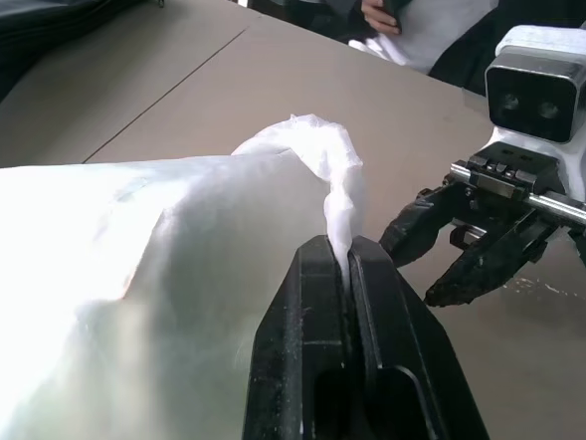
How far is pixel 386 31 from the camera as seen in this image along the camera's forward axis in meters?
0.883

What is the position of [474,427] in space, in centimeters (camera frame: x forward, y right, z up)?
(5.3, 2.5, -2.9)

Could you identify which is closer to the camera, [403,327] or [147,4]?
[403,327]

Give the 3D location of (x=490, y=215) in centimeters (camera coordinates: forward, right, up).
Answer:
(20.1, 10.3, 0.2)

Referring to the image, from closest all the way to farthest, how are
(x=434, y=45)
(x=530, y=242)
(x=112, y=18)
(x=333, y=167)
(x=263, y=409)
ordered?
1. (x=263, y=409)
2. (x=333, y=167)
3. (x=530, y=242)
4. (x=112, y=18)
5. (x=434, y=45)

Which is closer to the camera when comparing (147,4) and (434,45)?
(147,4)

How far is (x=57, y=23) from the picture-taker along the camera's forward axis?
1.151 feet

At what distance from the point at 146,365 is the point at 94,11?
427 mm

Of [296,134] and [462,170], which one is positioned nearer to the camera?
[296,134]

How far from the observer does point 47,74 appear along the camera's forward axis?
1.069 feet

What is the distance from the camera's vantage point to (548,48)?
17.3 cm

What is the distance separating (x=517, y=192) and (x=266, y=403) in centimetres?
16.9

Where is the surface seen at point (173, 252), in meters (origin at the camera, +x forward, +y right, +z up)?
(0.087, -0.026, -0.007)

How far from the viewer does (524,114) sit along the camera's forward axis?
0.186 m

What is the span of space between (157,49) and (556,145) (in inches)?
14.52

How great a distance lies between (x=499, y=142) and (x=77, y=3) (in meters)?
0.389

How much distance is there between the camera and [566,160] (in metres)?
0.192

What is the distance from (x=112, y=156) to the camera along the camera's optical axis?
277 mm

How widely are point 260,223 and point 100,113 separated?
261mm

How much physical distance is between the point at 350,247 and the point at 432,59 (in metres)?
0.923

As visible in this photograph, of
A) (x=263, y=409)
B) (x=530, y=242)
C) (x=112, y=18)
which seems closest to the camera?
(x=263, y=409)

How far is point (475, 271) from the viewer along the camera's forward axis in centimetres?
16.5

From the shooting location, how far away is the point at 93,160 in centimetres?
27.3
